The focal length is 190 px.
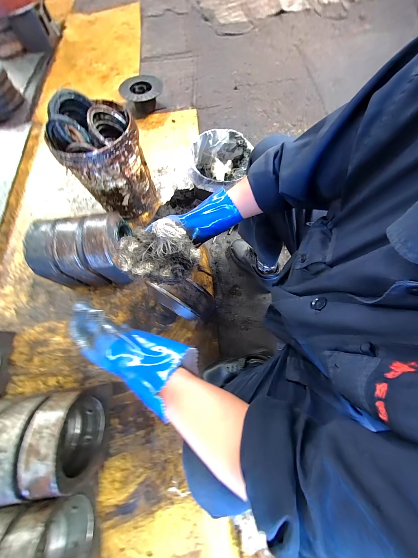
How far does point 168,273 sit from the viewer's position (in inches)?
15.99

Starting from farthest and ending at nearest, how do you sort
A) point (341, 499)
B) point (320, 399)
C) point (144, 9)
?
point (144, 9) > point (320, 399) > point (341, 499)

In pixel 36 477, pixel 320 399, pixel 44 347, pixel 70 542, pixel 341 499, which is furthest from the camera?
pixel 44 347

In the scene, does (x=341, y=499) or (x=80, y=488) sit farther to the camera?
(x=80, y=488)

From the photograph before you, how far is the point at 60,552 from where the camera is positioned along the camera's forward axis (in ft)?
1.61

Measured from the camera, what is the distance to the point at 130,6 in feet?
5.43

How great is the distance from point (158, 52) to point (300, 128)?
1249 mm

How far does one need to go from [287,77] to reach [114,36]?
1.32 meters

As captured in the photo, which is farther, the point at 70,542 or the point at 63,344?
the point at 63,344

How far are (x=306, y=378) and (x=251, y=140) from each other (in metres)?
1.21

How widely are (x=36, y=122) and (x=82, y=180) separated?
87.3 centimetres

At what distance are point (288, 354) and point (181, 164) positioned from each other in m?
1.03

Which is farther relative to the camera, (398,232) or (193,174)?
(193,174)

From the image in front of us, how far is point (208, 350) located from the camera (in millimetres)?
701

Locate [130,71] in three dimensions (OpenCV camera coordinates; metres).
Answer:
(-0.538, -1.420, 1.326)

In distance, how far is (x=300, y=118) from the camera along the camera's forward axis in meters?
1.12

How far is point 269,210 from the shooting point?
37.3 cm

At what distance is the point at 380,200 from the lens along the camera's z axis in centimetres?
21.0

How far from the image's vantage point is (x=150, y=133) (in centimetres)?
110.1

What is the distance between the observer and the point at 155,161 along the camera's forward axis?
100.3 centimetres

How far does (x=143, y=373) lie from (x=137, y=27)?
100.22 inches

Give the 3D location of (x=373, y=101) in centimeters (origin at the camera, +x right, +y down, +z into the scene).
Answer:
(17.2, -18.6, 19.7)

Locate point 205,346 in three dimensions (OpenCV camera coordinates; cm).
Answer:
(-1.2, 24.7, 70.8)
